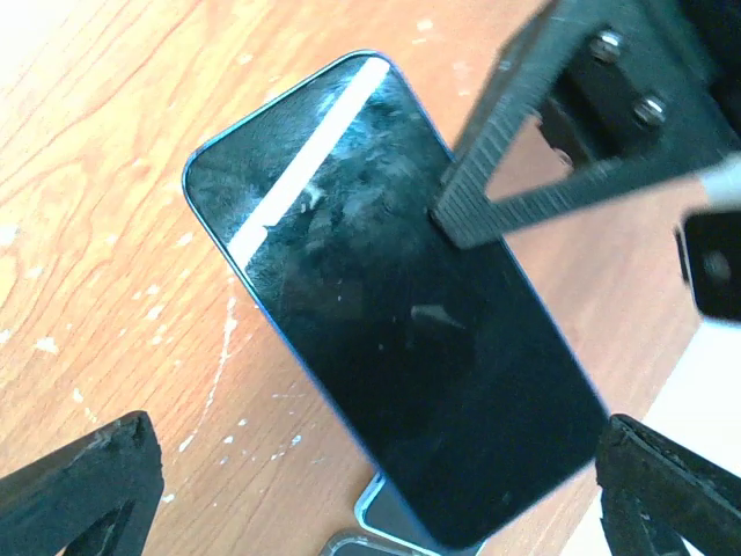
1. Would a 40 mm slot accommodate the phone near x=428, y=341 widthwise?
nope
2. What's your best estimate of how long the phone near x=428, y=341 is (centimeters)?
14.4 cm
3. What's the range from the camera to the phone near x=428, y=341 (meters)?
0.135 m
